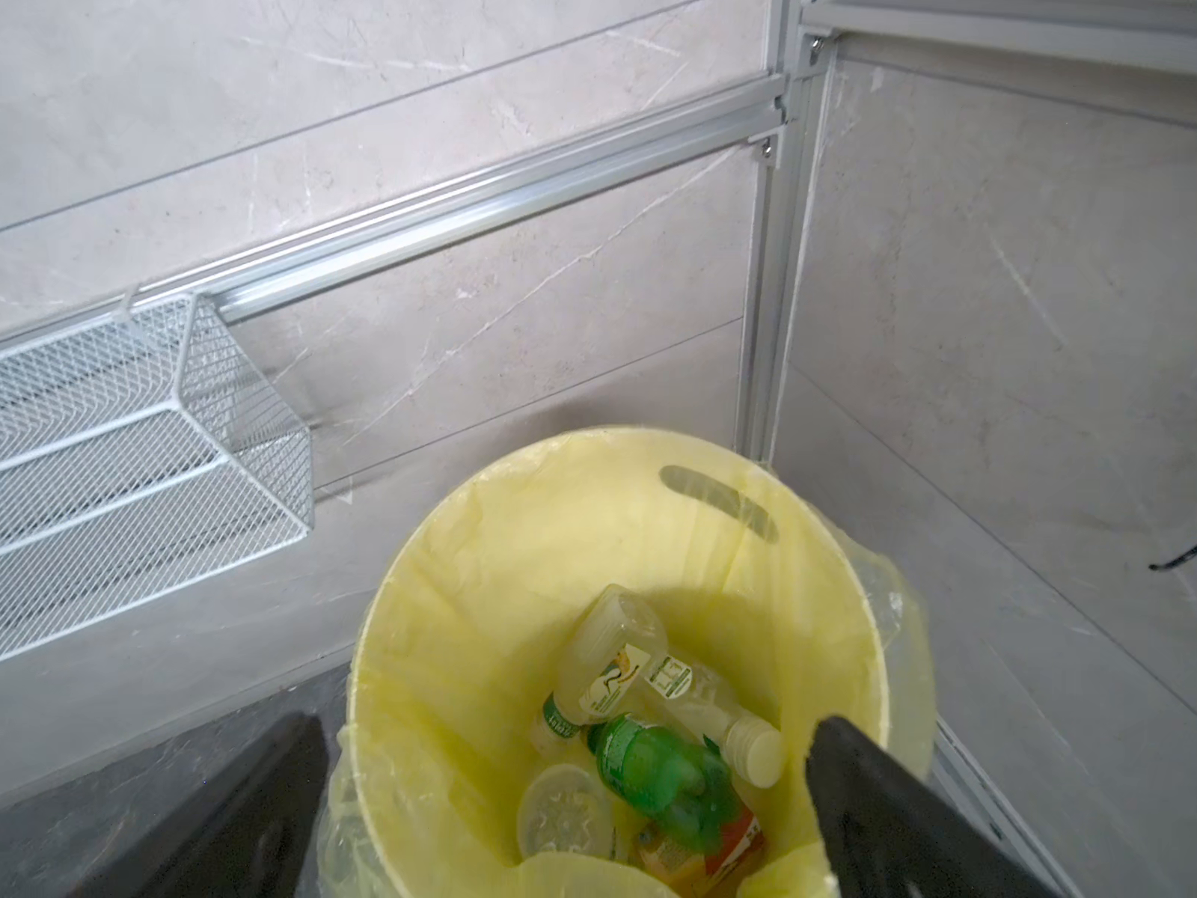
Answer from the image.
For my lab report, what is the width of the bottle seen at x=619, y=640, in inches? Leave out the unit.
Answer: 2.4
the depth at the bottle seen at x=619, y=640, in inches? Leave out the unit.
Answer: 16.9
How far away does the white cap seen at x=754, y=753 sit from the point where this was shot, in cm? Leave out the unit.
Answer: 36.7
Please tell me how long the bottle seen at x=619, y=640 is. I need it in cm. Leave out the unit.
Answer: 15.5
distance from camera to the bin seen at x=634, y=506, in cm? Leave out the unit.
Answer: 38.8
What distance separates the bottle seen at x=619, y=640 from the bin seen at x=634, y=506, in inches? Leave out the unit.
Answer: 4.7
